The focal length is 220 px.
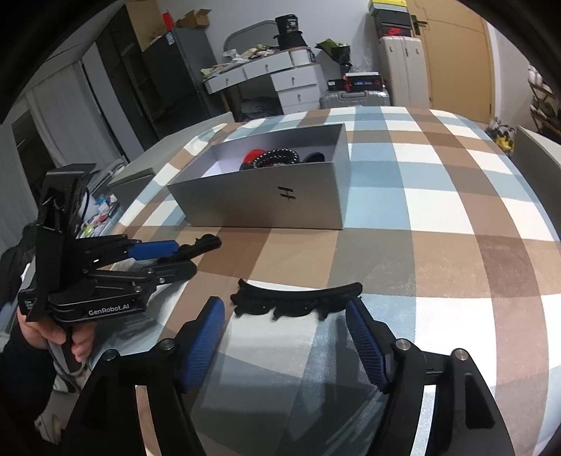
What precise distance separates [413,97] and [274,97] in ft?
4.176

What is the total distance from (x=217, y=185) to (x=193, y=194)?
0.127 ft

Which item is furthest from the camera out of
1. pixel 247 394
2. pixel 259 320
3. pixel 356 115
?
pixel 356 115

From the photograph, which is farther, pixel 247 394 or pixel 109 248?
pixel 109 248

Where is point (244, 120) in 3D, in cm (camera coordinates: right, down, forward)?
(-39.5, -115.9, 176.5)

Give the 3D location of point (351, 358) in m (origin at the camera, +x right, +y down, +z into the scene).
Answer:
(0.038, 0.067, 0.110)

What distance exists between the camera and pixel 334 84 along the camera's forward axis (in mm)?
1163

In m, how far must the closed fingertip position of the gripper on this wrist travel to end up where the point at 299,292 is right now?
0.017

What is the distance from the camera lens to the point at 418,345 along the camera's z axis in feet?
0.332

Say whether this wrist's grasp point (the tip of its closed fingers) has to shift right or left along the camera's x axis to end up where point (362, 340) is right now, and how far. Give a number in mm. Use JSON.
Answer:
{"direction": "right", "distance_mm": 33}

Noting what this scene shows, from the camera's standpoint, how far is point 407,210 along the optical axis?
0.578 feet

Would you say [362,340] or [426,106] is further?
[426,106]

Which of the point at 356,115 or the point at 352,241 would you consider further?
the point at 356,115

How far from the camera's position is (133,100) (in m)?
1.638

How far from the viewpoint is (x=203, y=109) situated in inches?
63.43

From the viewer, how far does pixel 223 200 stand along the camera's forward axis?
0.651 ft

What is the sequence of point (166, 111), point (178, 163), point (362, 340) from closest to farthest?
1. point (362, 340)
2. point (178, 163)
3. point (166, 111)

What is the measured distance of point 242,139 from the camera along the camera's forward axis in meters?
0.244

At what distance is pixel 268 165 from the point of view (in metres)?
0.227

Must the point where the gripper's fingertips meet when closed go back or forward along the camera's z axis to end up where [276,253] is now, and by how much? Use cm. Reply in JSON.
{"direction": "forward", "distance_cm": 5.5}

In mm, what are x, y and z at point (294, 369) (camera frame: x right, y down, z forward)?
(5, 76, 115)

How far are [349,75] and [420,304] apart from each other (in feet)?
4.703

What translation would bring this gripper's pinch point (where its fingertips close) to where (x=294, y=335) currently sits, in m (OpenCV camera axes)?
(0.004, 0.022, 0.002)

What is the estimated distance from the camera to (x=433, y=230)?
15.2cm

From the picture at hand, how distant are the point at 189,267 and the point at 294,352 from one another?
0.122m

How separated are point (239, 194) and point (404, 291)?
0.155 meters

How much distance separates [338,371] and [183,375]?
0.086 m
